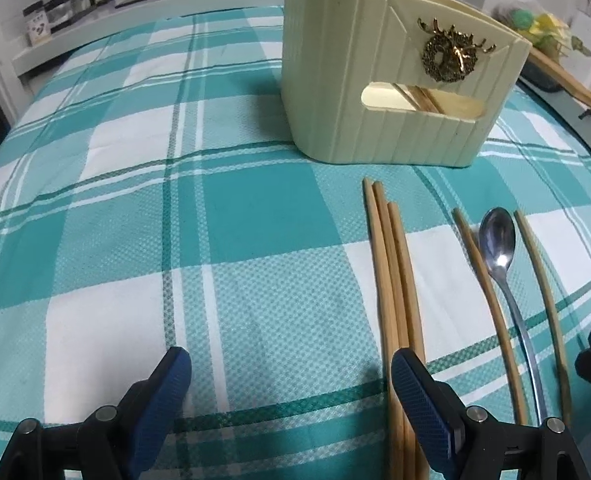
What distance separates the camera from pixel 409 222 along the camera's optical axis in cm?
17.9

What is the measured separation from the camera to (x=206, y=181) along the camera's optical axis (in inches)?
7.45

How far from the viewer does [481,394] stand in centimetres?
11.8

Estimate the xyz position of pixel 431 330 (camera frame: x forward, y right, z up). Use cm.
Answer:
(13.8, 7.0, -4.4)

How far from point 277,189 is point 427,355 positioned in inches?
5.07

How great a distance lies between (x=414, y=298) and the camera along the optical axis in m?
0.146

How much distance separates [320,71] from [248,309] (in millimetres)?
135

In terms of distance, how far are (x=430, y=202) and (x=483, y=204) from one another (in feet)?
0.174

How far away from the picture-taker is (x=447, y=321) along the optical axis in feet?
0.463

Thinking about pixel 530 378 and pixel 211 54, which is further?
pixel 211 54

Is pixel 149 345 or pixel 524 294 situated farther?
pixel 524 294

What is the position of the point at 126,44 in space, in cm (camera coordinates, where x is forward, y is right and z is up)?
(39.6, -29.4, 36.0)

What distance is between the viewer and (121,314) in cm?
13.4

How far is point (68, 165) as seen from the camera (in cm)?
20.0

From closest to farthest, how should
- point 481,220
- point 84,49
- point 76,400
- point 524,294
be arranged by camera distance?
point 76,400 < point 524,294 < point 481,220 < point 84,49

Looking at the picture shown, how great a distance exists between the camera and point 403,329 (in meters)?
0.136

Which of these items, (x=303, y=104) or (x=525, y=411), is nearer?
(x=525, y=411)

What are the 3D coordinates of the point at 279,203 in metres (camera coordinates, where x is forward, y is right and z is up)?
(0.181, -0.009, 0.022)

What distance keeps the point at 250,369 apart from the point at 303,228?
83 mm

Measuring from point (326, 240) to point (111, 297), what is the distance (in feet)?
0.398

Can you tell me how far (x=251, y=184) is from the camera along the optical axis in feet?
0.621

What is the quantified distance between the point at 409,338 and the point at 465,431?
2.86 inches

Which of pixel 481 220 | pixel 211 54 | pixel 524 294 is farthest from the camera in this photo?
pixel 211 54
